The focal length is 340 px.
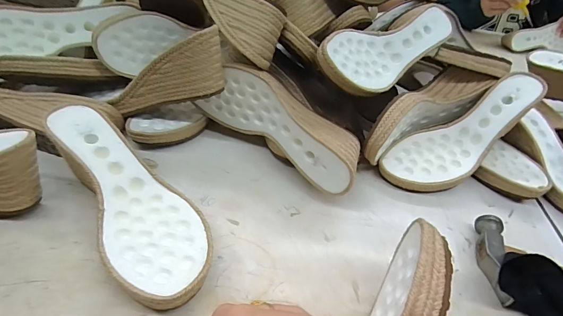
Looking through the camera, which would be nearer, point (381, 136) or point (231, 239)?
point (231, 239)

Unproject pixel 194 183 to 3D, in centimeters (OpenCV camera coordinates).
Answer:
(-9.6, 2.9, 37.7)

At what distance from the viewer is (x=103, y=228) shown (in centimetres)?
29.1

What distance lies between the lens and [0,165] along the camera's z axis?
27.3 cm

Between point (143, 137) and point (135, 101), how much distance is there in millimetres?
48

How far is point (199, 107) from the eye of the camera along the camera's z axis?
0.45 meters

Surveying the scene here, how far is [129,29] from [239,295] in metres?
0.34

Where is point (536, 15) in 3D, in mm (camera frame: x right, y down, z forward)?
(847, -474, 1128)

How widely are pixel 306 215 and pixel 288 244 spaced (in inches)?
1.75

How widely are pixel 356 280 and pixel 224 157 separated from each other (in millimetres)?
211

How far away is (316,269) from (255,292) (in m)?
0.06

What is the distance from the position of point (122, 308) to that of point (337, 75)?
0.963ft

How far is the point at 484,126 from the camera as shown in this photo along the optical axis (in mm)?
433

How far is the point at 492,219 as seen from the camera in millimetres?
363

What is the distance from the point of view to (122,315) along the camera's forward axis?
25.6cm

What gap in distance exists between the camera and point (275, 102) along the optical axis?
15.20 inches

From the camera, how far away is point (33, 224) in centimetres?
31.8

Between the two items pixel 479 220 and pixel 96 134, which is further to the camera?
pixel 479 220

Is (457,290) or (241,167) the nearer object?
(457,290)

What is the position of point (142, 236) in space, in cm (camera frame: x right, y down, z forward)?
(-12.0, 6.7, 29.2)

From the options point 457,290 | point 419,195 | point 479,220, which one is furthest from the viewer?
point 419,195

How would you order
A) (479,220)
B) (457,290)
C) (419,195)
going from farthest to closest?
(419,195), (479,220), (457,290)

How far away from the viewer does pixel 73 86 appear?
0.47m
